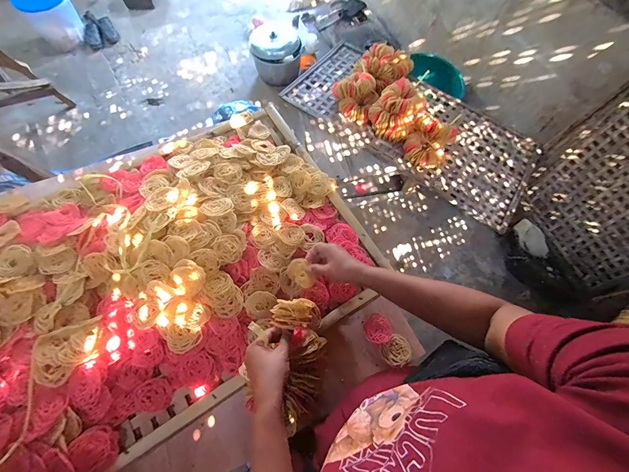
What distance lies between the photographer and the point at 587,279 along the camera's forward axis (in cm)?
134.0

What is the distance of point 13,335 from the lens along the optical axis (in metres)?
0.549

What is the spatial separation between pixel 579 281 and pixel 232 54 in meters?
2.507

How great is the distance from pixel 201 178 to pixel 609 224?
1.614m

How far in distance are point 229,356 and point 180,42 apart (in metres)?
2.435

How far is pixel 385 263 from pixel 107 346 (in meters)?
0.596

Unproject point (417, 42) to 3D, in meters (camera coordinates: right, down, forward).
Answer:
(0.692, -1.306, 1.997)

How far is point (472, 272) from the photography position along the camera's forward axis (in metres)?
1.519

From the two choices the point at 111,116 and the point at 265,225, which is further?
the point at 111,116

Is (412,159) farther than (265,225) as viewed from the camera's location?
Yes

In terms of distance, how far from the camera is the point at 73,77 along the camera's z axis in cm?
201.7

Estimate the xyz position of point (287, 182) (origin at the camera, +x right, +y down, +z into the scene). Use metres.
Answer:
(-0.070, -0.137, 0.757)

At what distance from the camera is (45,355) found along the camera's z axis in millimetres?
532

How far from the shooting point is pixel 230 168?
0.715 meters

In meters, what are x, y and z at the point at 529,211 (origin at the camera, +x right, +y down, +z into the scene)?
(1.105, -0.129, 1.523)

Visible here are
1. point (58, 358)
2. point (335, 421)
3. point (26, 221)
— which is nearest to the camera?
point (335, 421)

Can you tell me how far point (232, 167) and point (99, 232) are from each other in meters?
0.321

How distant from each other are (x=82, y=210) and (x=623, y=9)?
191.1 cm

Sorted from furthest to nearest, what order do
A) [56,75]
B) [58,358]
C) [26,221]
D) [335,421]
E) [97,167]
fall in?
[56,75]
[97,167]
[26,221]
[58,358]
[335,421]

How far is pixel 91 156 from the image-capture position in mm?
1743

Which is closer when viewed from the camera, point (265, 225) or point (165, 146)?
point (265, 225)

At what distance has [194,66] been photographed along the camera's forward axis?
206.1 cm

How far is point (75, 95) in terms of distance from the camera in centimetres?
194.8
